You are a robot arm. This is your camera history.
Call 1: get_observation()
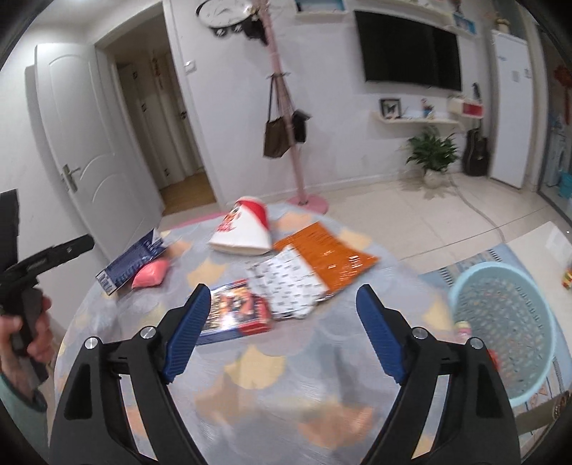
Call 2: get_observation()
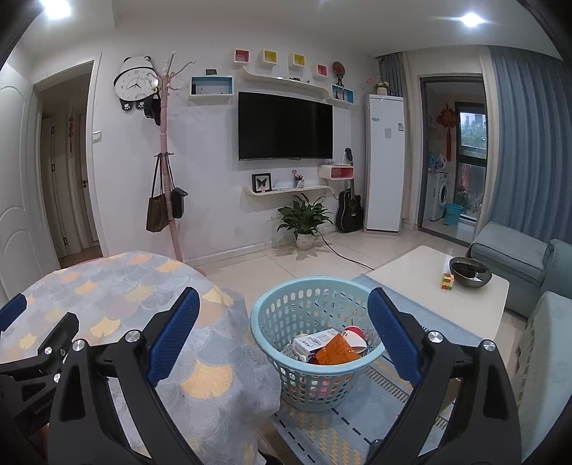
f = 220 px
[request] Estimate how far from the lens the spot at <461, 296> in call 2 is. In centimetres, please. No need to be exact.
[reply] Around 72 cm
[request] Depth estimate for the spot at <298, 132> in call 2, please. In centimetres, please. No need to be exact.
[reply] Around 201 cm
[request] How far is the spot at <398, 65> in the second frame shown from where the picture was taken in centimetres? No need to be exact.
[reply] Around 207 cm
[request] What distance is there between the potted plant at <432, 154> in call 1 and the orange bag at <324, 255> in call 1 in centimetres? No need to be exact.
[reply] Around 175 cm
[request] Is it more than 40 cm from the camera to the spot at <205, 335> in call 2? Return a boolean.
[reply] False
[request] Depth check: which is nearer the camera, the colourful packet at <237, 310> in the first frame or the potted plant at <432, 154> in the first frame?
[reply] The colourful packet
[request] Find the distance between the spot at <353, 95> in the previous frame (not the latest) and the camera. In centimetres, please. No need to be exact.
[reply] Around 138 cm
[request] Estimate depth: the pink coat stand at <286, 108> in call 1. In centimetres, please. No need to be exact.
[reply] Around 122 cm
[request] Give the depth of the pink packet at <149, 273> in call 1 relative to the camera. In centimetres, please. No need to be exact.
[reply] Around 27 cm
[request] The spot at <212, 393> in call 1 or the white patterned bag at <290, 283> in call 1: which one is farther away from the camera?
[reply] The white patterned bag at <290, 283> in call 1
